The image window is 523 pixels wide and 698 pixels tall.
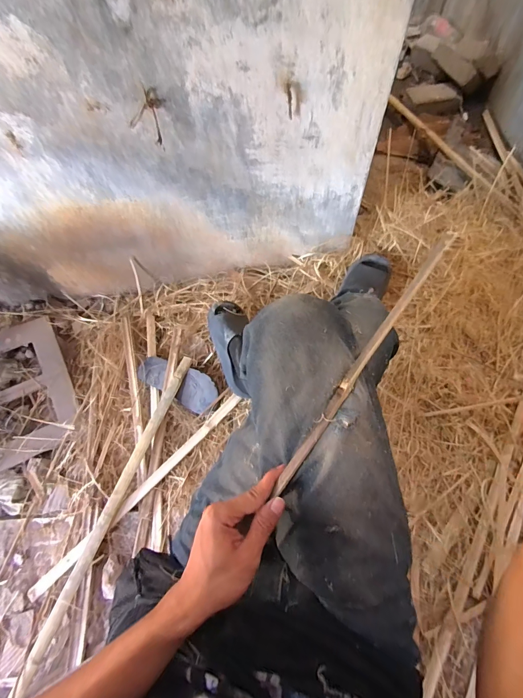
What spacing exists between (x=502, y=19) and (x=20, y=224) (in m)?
1.737

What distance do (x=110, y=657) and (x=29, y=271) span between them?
954mm

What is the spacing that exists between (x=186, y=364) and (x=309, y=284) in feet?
1.384

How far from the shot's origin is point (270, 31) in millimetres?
519

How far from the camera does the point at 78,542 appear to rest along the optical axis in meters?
0.797

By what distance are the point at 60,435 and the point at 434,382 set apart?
3.292 ft

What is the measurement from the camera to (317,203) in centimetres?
83.4

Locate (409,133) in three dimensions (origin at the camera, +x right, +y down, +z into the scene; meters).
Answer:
(0.561, -0.812, 1.281)

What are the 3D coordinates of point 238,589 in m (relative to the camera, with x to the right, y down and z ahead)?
(-0.021, 0.223, 0.315)

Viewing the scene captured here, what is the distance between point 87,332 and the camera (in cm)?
104.3

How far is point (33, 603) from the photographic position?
741 millimetres

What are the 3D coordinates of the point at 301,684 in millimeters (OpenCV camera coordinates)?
(39, 333, 337)

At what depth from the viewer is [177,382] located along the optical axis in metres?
0.924

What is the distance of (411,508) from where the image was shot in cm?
78.8

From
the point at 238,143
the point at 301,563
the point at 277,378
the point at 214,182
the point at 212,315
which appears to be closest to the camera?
the point at 277,378

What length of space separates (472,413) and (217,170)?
2.682ft

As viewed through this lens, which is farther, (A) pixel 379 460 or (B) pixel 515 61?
(B) pixel 515 61

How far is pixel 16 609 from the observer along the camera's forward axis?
0.757 metres

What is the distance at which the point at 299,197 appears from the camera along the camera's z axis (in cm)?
81.1

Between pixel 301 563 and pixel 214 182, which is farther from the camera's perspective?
pixel 214 182

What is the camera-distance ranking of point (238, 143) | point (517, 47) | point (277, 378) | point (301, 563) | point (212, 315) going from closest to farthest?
point (277, 378) < point (301, 563) < point (238, 143) < point (212, 315) < point (517, 47)

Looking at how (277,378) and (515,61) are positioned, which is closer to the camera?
(277,378)

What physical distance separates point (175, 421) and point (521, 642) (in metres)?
0.776
